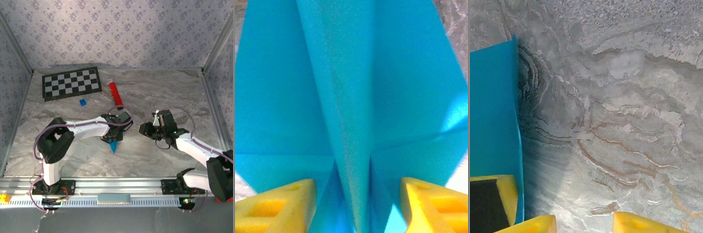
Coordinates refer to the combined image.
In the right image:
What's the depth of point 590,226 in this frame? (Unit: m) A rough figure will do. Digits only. 0.18
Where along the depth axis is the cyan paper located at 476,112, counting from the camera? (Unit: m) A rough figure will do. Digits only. 0.21
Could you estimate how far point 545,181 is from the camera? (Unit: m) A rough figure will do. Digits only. 0.21
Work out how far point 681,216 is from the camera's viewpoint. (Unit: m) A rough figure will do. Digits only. 0.14
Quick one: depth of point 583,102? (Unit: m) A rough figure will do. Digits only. 0.18
